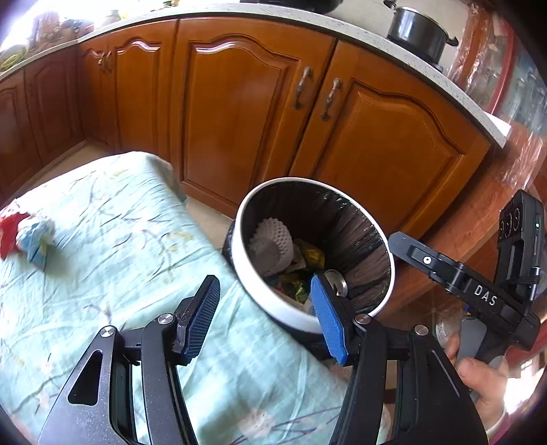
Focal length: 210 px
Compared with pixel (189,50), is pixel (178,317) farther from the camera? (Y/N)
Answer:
N.
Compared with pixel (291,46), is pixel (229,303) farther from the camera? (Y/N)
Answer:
N.
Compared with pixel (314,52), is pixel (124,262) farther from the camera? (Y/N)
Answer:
N.
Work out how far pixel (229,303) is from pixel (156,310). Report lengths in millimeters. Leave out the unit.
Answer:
67
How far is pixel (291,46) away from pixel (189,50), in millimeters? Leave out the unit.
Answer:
301
